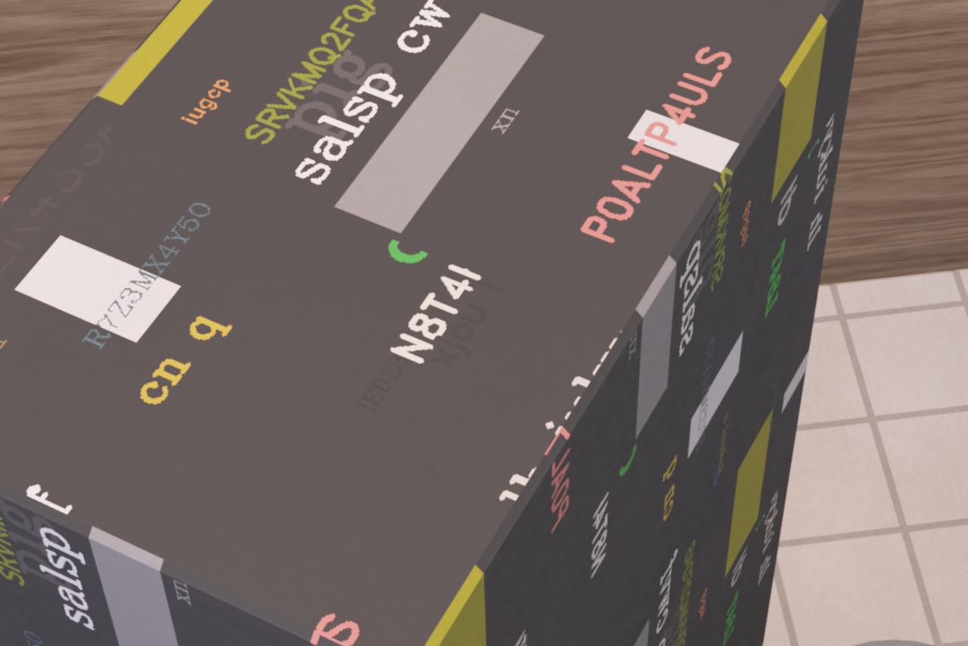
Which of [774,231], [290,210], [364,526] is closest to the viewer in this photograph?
[364,526]

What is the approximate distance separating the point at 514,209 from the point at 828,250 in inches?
26.39

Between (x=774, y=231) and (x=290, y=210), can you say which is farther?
(x=774, y=231)

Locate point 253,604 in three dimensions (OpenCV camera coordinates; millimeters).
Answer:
(-20, 24, 191)

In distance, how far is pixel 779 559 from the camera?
1.265ft

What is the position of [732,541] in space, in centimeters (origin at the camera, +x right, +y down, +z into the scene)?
(3.3, 2.9, 29.7)

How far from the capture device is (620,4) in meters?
0.235

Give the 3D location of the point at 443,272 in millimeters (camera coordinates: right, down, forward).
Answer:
(-4, -5, 213)

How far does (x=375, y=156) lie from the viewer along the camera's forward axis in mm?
222

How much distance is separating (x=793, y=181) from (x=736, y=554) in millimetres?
72

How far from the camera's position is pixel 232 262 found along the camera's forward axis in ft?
0.703

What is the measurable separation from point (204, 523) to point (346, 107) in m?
0.051

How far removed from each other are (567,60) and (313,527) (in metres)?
0.061

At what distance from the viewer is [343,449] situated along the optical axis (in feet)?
0.658

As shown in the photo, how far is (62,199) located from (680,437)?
7.2cm

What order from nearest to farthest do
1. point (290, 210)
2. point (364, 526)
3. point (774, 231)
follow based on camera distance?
point (364, 526) → point (290, 210) → point (774, 231)

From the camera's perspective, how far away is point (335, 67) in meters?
0.230

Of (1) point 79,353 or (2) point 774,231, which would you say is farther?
(2) point 774,231

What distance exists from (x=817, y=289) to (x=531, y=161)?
0.075 meters

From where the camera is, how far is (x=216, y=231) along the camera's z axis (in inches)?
8.53

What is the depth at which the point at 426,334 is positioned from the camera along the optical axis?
0.208m

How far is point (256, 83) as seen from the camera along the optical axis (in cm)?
22.9

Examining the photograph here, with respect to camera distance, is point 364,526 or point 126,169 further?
point 126,169
